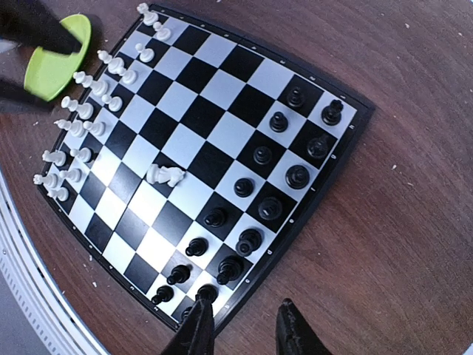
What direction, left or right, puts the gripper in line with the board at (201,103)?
Confirmed: left.
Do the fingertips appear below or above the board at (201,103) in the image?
In the image, the fingertips are below the board at (201,103).
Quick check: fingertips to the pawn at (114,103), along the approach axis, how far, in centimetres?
Roughly 18 centimetres.
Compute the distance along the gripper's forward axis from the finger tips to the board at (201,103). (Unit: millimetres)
About 167 millimetres.
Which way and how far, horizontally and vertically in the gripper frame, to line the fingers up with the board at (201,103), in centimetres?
The gripper should go 4 centimetres to the left and 6 centimetres up.
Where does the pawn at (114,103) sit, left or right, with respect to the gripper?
My answer: left.
